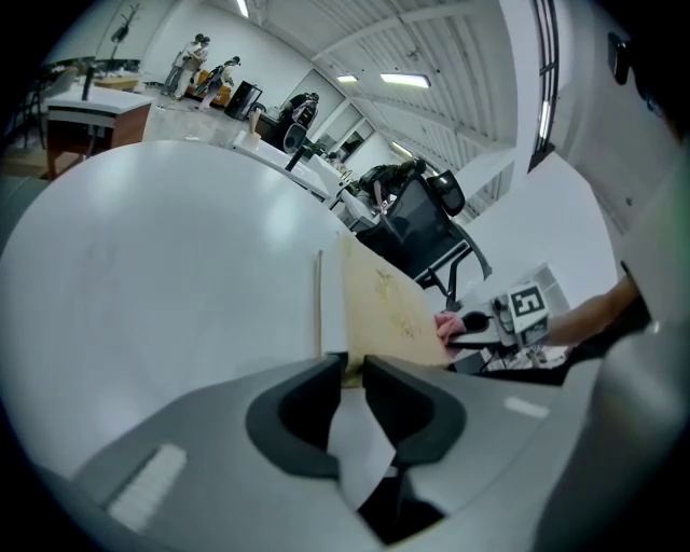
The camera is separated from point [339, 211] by 1.74 meters.
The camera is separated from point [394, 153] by 4.29 meters.
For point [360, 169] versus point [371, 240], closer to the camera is point [371, 240].
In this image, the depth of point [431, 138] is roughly 3.01 meters.
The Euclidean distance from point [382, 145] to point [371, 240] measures 5.30 meters.
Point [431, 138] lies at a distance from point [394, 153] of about 1.50 meters.
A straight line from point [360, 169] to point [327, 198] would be 4.63 meters long.
